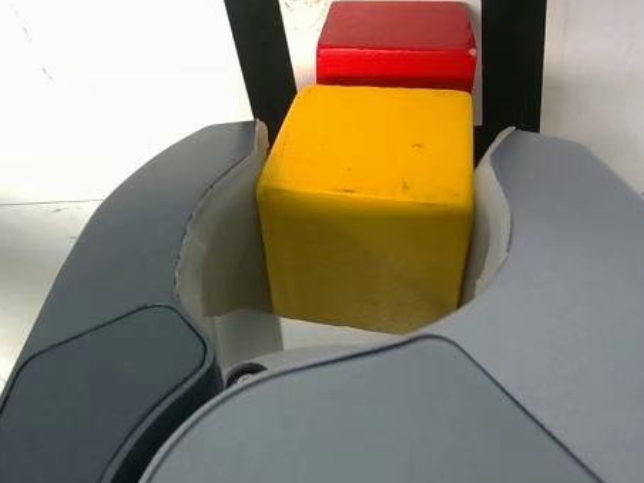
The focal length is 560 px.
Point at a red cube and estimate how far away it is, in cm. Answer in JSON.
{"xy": [375, 43], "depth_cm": 14.4}
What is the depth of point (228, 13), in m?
0.185
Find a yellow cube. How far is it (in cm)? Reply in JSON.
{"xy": [365, 191], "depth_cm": 10.3}
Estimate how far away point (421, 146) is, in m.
0.111
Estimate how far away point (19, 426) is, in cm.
6.3
